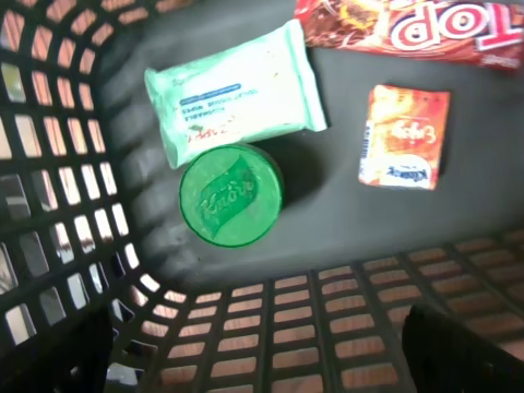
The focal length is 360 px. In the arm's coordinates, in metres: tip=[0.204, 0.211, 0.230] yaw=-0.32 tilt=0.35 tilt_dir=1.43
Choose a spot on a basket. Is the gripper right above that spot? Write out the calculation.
Basket: pixel (30, 230)
Where the gripper would land: (266, 227)
Offset right in the picture ≈ -0.138 m
Offset up in the picture ≈ 0.001 m
Picture right, in the arm's axes = (cos(yaw), sin(yaw)) = (cos(-0.32), sin(-0.32)) = (0.949, -0.315)
Picture up, in the arm's axes = (-sin(yaw), cos(yaw)) = (0.315, 0.949)
Move = offset right · picture right + offset up · picture up = -0.138 · (0.949, -0.315) + 0.001 · (0.315, 0.949) = (-0.131, 0.044) m
Goal = tip + move = (0.204, 0.211) + (-0.131, 0.044) = (0.073, 0.255) m
Length of the move = √((-0.131)² + 0.044²) = 0.138 m
Lined up (within 0.02 m)? 0.138 ≥ 0.02, so no
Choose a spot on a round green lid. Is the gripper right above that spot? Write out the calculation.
Round green lid: pixel (231, 179)
Where the gripper would land: (266, 227)
Offset right in the picture ≈ -0.022 m
Offset up in the picture ≈ 0.031 m
Picture right, in the arm's axes = (cos(yaw), sin(yaw)) = (cos(-0.32), sin(-0.32)) = (0.949, -0.315)
Picture up, in the arm's axes = (-sin(yaw), cos(yaw)) = (0.315, 0.949)
Move = offset right · picture right + offset up · picture up = -0.022 · (0.949, -0.315) + 0.031 · (0.315, 0.949) = (-0.011, 0.036) m
Goal = tip + move = (0.204, 0.211) + (-0.011, 0.036) = (0.193, 0.247) m
Length of the move = √((-0.011)² + 0.036²) = 0.038 m
Lined up (within 0.02 m)? 0.038 ≥ 0.02, so no
